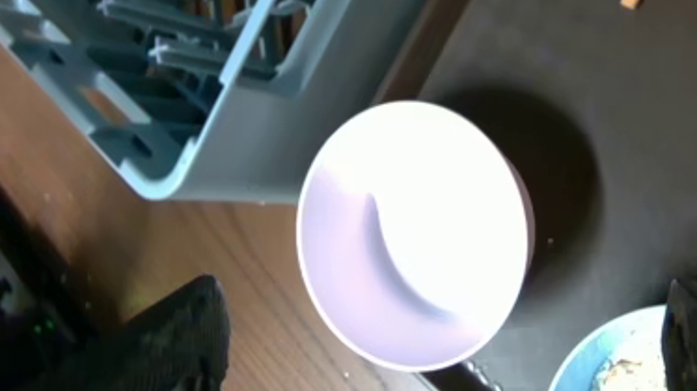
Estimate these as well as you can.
The distance from the fingertips to the black tray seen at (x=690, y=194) is 20.0 cm.
Along the gripper's pointing direction, the white bowl seen at (x=416, y=222) lies ahead of the fingertips by 19.1 cm.
In this image, the white bowl seen at (x=416, y=222) sits on the gripper's left.
